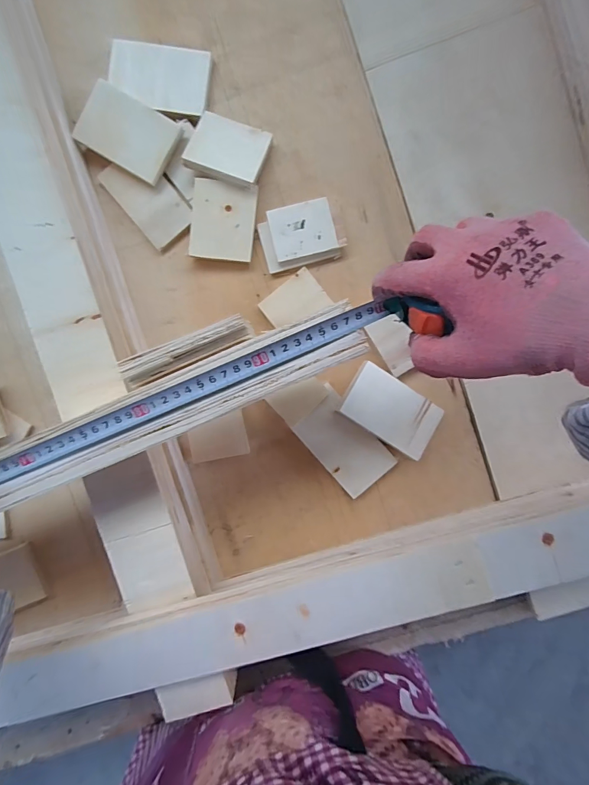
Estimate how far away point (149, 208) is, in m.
0.444
